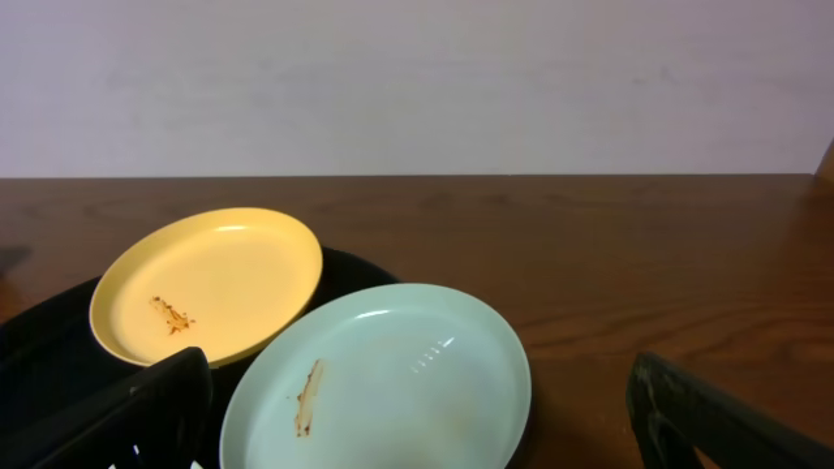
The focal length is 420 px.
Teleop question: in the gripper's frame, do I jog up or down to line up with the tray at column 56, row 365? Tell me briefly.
Go down.
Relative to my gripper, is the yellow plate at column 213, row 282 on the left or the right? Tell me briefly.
Left, as far as I can tell.
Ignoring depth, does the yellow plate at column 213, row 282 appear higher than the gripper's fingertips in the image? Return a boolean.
True.
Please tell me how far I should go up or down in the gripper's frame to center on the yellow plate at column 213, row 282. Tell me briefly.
The gripper should go 13.5 cm down.
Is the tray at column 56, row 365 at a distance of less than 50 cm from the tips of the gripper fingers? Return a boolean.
true
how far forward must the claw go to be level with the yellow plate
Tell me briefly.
26.7 cm more.
